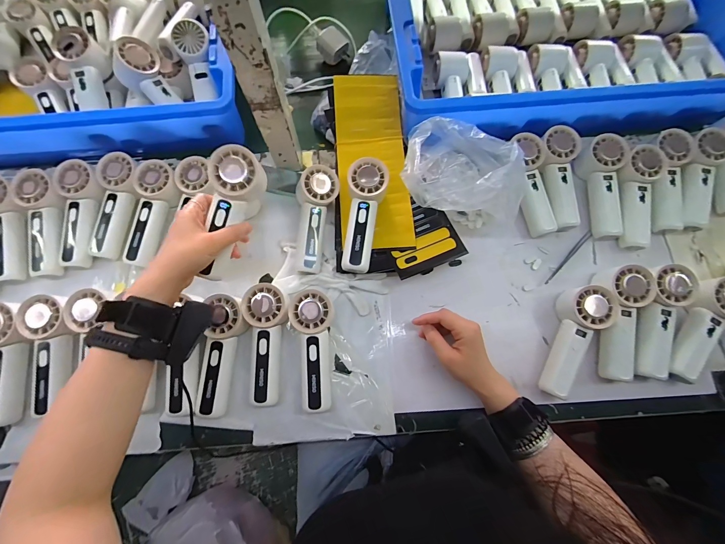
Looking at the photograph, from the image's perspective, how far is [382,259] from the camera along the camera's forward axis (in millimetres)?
461

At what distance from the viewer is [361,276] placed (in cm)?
47.5

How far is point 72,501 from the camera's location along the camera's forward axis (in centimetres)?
25.7

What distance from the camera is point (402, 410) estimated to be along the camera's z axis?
444mm

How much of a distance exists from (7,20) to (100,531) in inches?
35.13

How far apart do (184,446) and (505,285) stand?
1.684 ft

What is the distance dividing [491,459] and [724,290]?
0.449 meters

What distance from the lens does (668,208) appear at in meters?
0.536

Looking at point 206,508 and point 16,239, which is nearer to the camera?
point 16,239

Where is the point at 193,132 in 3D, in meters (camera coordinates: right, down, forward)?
(-0.272, -0.225, 0.513)

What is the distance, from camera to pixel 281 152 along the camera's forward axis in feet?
1.608

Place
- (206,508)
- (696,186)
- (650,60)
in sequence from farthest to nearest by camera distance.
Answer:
1. (206,508)
2. (650,60)
3. (696,186)

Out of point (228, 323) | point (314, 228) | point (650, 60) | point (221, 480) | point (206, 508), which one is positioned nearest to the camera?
point (228, 323)

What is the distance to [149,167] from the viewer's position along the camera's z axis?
47.7 centimetres

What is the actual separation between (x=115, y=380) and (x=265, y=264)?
9.59 inches

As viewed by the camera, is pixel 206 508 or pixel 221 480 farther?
pixel 221 480

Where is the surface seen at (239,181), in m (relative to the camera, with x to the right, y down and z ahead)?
(-0.142, -0.104, 0.367)

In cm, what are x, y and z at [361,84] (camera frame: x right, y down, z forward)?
(-0.2, -31.7, 53.8)

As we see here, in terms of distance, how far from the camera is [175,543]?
867 mm

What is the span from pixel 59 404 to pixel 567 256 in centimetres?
64.8

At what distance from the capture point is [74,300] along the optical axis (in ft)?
1.382

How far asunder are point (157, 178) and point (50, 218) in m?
0.170

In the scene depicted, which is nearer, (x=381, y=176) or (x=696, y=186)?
(x=381, y=176)
